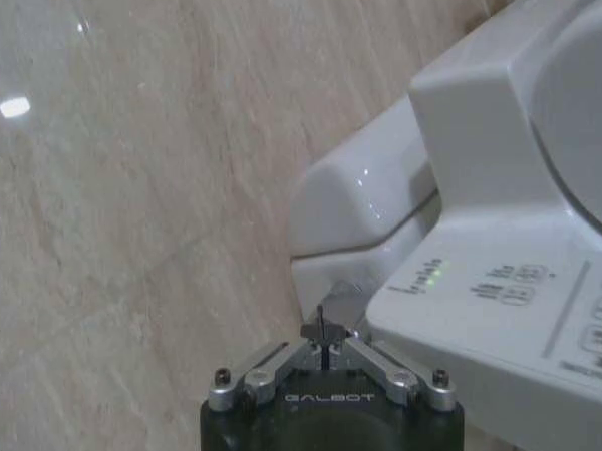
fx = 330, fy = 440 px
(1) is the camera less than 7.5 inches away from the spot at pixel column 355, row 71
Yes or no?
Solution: no
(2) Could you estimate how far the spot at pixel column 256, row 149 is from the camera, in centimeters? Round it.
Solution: 36 centimeters
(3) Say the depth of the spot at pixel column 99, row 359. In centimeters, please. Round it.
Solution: 25 centimeters
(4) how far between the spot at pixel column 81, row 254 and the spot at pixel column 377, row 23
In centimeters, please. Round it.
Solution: 45 centimeters
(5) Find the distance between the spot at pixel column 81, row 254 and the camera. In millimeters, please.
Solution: 260 millimeters
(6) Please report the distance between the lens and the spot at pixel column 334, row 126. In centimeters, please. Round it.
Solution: 43 centimeters
